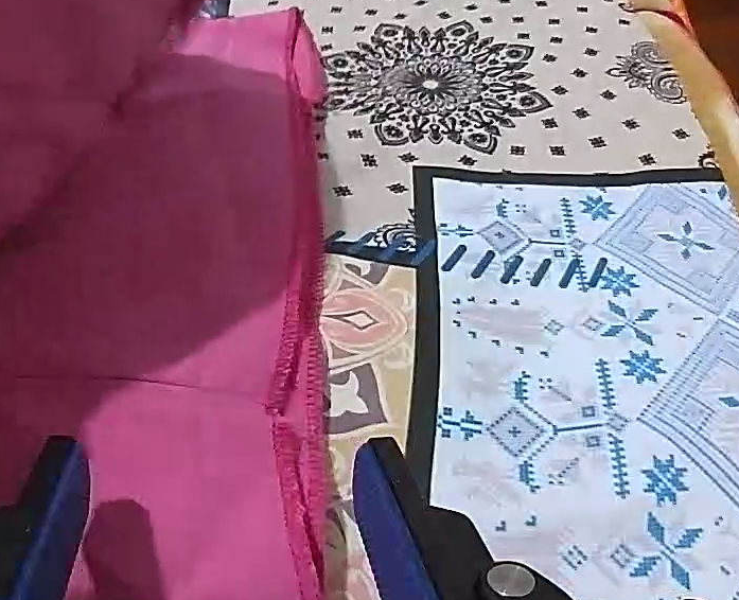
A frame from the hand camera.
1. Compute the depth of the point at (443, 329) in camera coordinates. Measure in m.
0.196
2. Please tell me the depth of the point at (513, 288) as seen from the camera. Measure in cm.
21.3
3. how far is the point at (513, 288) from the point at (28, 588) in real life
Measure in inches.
6.8
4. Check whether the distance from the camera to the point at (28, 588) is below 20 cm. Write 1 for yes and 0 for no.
1
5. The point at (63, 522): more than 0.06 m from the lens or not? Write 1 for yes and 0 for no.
1
